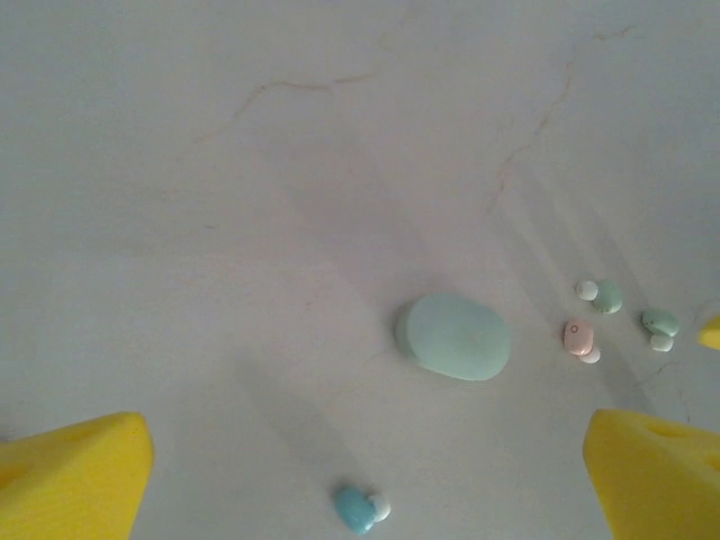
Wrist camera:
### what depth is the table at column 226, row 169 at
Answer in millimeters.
242 millimeters

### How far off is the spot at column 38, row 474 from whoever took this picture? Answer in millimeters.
66 millimeters

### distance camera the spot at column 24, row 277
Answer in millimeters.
208 millimeters

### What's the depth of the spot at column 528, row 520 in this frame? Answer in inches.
9 inches

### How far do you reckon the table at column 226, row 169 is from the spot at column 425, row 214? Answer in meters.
0.12 meters

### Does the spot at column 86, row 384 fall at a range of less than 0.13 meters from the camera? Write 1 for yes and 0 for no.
0

